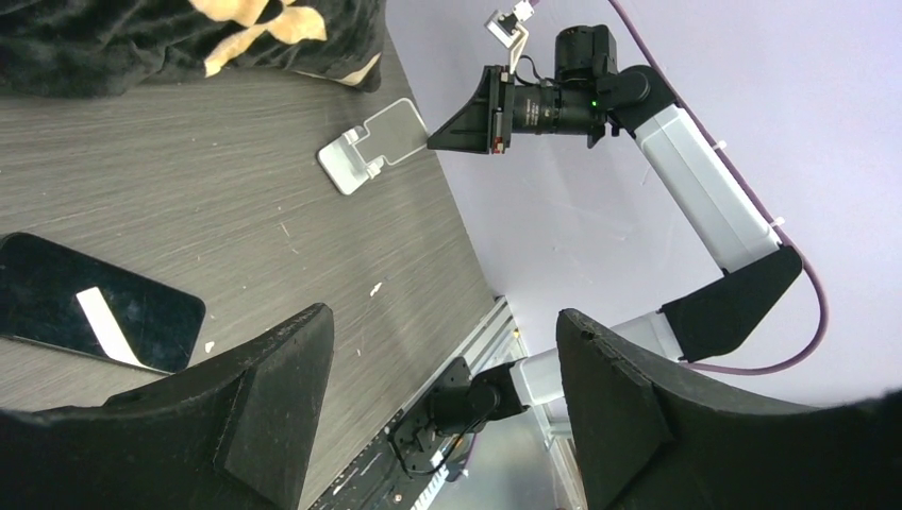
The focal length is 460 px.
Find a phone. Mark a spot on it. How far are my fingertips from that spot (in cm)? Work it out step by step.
Where the fingertips would meet: pixel (443, 313), depth ~ 14.9 cm
Phone: pixel (83, 307), depth ~ 33.8 cm
Ahead = object depth - fingertip depth = 33.8 - 14.9 = 18.9 cm
Right of the fingertips ~ -27.1 cm
Down from the fingertips ~ 1.9 cm
Straight-line distance = sqrt(ahead**2 + right**2 + down**2) = sqrt(18.9**2 + (-27.1)**2 + 1.9**2) = 33.1 cm
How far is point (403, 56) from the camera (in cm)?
82.1
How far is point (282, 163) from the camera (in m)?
0.535
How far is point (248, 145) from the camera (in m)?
0.502
